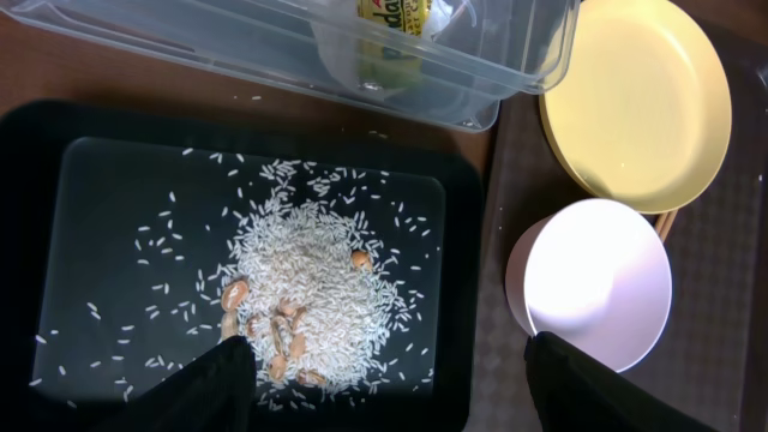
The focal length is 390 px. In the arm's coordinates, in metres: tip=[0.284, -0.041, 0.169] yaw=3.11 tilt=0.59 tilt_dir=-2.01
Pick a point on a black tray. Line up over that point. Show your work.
Black tray: pixel (94, 156)
Spot straight below the gripper: (319, 286)
Error right in the picture ≈ -0.139 m
Error up in the picture ≈ 0.080 m
Picture right, in the arm's axes = (cos(yaw), sin(yaw)) = (cos(3.11), sin(3.11)) = (-1.000, 0.032)
Picture up, in the arm's axes = (-sin(yaw), cos(yaw)) = (-0.032, -1.000)
Move = error right · picture right + error up · picture up = -0.139 · (-1.000, 0.032) + 0.080 · (-0.032, -1.000) = (0.136, -0.084) m
Goal = tip + move = (0.284, -0.041) + (0.136, -0.084) = (0.420, -0.125) m
Distance to move = √(0.136² + (-0.084)²) = 0.160 m
Already lined up (within 0.02 m)? 0.160 ≥ 0.02, so no
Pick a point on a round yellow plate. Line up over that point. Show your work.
Round yellow plate: pixel (636, 109)
Spot straight below the gripper: (319, 286)
Error right in the picture ≈ 0.269 m
Error up in the picture ≈ 0.147 m
Picture right, in the arm's axes = (cos(yaw), sin(yaw)) = (cos(3.11), sin(3.11)) = (-1.000, 0.032)
Picture up, in the arm's axes = (-sin(yaw), cos(yaw)) = (-0.032, -1.000)
Move = error right · picture right + error up · picture up = 0.269 · (-1.000, 0.032) + 0.147 · (-0.032, -1.000) = (-0.274, -0.138) m
Goal = tip + move = (0.284, -0.041) + (-0.274, -0.138) = (0.010, -0.179) m
Distance to move = √((-0.274)² + (-0.138)²) = 0.307 m
Already lined up (within 0.02 m)? 0.307 ≥ 0.02, so no
